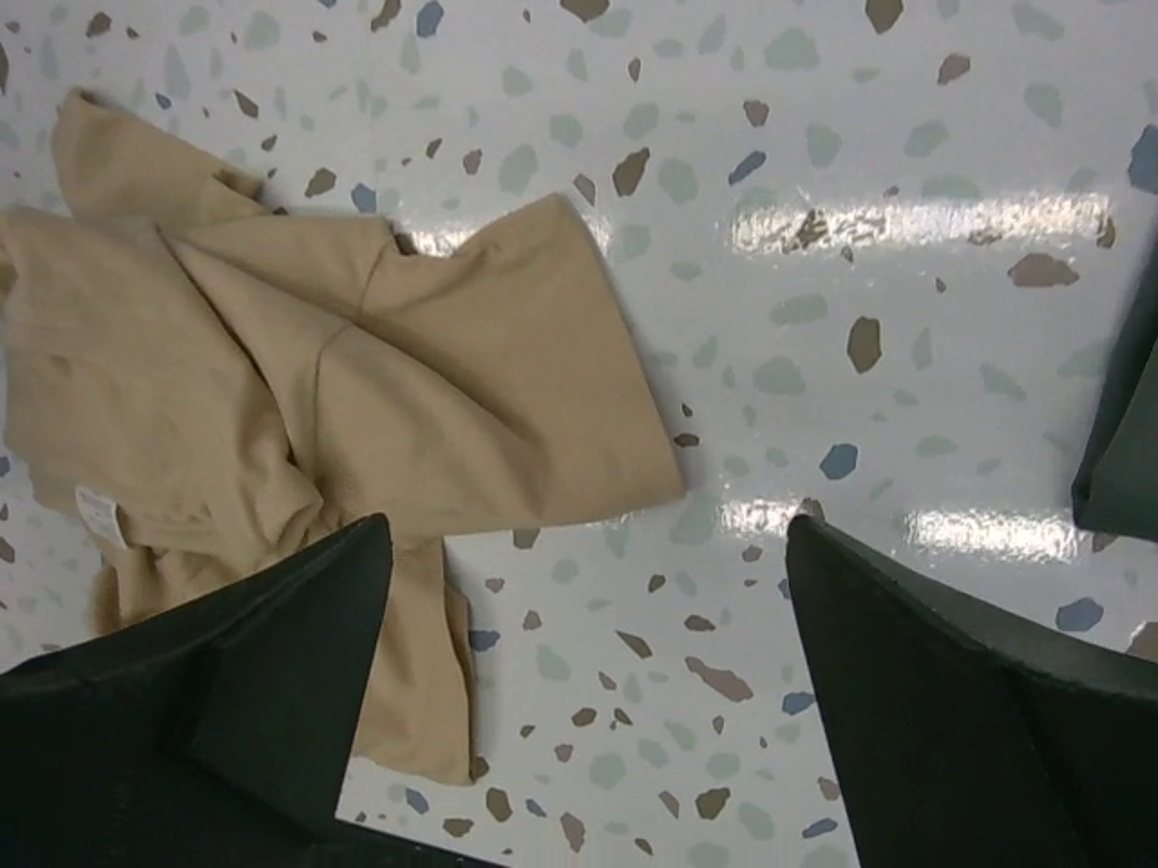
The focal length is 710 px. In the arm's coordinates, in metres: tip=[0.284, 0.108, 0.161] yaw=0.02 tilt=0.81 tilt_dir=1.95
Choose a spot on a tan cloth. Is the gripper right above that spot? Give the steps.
Tan cloth: at (250, 375)
Spot straight below the gripper: (720, 445)
Gap right in the picture ≈ -0.193 m
Gap up in the picture ≈ 0.028 m
Picture right, in the arm's axes = (cos(yaw), sin(yaw)) = (cos(0.02), sin(0.02)) = (1.000, 0.020)
Picture up, in the arm's axes = (-sin(yaw), cos(yaw)) = (-0.020, 1.000)
Move = gap right × picture right + gap up × picture up = -0.193 × (1.000, 0.020) + 0.028 × (-0.020, 1.000) = (-0.194, 0.024) m
New position = tip + move = (0.284, 0.108) + (-0.194, 0.024) = (0.090, 0.132) m
Length of the move = √((-0.194)² + 0.024²) = 0.195 m
Lined up (within 0.02 m)? 0.195 ≥ 0.02, so no
